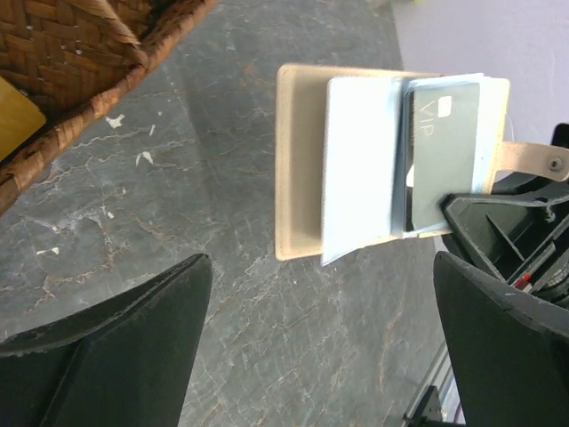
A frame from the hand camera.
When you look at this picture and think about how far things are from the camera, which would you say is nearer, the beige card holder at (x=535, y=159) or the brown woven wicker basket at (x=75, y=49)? brown woven wicker basket
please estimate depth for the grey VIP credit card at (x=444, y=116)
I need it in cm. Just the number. 21.9
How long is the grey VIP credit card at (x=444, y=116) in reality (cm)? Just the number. 8.3
